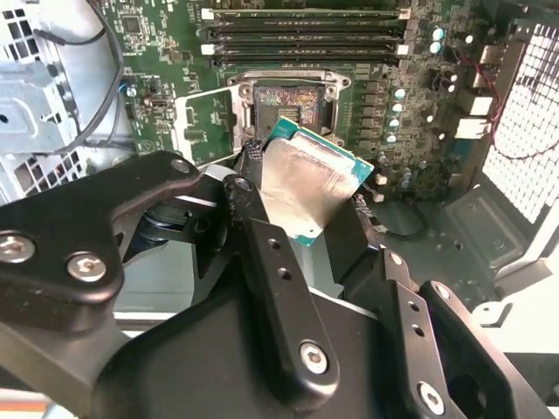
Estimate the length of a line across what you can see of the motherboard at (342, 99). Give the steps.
Real span ≈ 29.8 cm
Edge pixels: (127, 99), (491, 99)
Span in pixels = 491 − 127 = 364 px
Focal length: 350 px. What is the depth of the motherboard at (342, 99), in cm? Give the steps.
Depth = focal length × real span ÷ span in pixels = 350 × 29.8 ÷ 364 = 28.7 cm
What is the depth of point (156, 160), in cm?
10.0
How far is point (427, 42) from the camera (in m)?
0.267
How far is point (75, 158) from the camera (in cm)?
33.4
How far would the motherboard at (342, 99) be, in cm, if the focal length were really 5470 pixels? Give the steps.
Depth = focal length × real span ÷ span in pixels = 5470 × 29.8 ÷ 364 = 447.8 cm
